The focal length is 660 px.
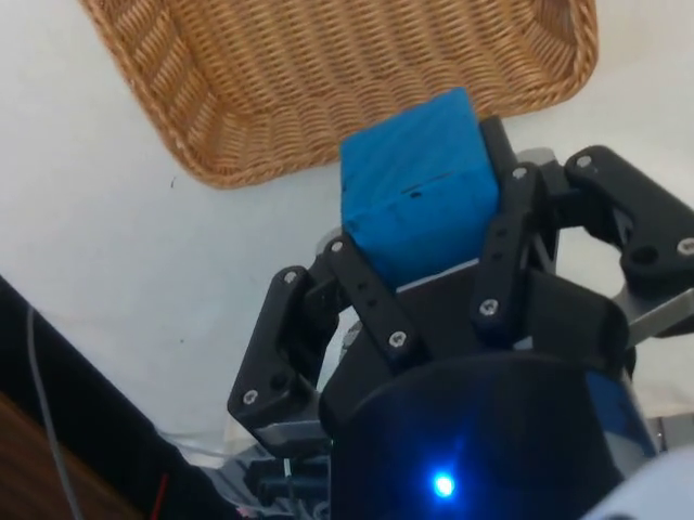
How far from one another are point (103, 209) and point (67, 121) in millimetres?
89

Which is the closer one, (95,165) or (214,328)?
(95,165)

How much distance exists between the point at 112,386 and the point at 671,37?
0.692m

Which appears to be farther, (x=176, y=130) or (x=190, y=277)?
(x=190, y=277)

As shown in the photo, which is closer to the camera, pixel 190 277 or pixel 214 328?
pixel 190 277

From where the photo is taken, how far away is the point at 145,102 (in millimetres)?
455

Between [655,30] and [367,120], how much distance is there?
208mm

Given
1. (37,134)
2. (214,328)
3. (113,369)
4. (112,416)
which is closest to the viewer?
(37,134)

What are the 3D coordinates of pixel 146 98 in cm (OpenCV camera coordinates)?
(-13.8, -11.9, 45.3)

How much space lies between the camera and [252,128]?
20.22 inches

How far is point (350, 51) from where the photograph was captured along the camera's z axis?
475 mm

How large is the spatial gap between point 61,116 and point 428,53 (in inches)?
11.88

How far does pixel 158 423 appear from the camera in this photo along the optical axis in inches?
32.72

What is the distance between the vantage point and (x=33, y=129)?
0.553 m

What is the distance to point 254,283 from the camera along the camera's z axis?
0.655 m

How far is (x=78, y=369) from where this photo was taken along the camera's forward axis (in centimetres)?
96.1

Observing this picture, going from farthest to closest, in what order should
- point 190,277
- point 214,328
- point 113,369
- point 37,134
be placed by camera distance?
point 113,369
point 214,328
point 190,277
point 37,134

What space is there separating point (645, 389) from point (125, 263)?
55.7 centimetres

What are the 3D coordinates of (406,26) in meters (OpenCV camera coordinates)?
(0.039, -0.170, 0.460)

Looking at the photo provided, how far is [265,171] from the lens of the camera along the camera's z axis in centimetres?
48.6

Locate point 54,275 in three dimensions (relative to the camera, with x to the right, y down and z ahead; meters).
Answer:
(-0.296, 0.004, 0.667)

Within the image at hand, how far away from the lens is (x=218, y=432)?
0.834m

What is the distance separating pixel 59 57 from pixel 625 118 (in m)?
0.434
